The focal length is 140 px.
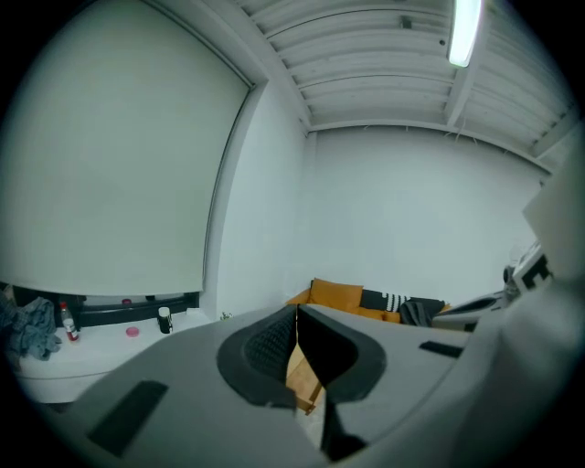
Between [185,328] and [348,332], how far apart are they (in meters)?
1.113

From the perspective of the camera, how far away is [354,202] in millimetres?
1522

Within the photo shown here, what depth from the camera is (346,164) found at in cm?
159.9

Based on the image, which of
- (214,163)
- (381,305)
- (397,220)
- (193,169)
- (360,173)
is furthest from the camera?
(360,173)

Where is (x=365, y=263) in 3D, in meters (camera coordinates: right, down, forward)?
(0.777, 0.323, 1.402)

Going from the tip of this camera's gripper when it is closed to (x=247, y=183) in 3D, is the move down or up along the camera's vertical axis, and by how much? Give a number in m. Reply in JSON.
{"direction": "up", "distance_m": 0.444}

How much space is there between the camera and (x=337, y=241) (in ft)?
5.098

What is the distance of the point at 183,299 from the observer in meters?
0.928

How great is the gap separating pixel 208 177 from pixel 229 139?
1.333 feet

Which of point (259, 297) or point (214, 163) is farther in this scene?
point (259, 297)

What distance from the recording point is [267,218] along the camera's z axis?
1.236m

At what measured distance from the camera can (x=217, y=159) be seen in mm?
876

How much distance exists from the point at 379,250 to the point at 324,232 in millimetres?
654

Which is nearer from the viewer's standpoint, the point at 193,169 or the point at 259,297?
the point at 193,169

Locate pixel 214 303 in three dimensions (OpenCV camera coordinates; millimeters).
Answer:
(-564, 492, 836)

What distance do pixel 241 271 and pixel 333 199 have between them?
1293 millimetres

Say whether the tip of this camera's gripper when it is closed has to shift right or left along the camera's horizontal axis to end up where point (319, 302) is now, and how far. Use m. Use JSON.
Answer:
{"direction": "right", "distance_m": 0.246}

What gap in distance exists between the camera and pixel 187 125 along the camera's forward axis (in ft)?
2.074

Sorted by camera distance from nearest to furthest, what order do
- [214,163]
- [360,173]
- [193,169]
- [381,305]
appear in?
[193,169]
[214,163]
[381,305]
[360,173]

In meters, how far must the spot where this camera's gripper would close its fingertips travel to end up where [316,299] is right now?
1.379

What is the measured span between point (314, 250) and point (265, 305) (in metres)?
0.834

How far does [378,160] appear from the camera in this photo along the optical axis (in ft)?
4.709

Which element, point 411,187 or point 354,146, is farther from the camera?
point 354,146

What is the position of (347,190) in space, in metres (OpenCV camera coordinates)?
(0.647, -0.530, 1.567)

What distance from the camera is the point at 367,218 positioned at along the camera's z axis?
144.4 centimetres

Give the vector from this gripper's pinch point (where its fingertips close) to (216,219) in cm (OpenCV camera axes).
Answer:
(-55.7, -15.6, 78.5)

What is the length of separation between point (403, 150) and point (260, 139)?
5.568ft
